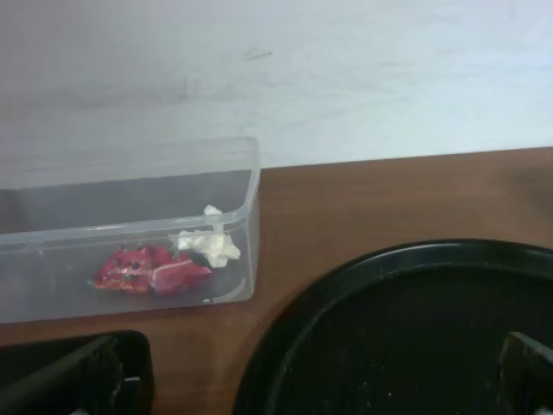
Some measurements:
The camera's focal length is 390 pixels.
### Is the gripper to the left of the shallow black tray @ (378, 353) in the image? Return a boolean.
true

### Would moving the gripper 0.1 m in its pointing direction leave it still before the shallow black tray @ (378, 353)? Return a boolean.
true

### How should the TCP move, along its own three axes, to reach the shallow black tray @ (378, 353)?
0.049 m right; 0.150 m down; 0.149 m forward

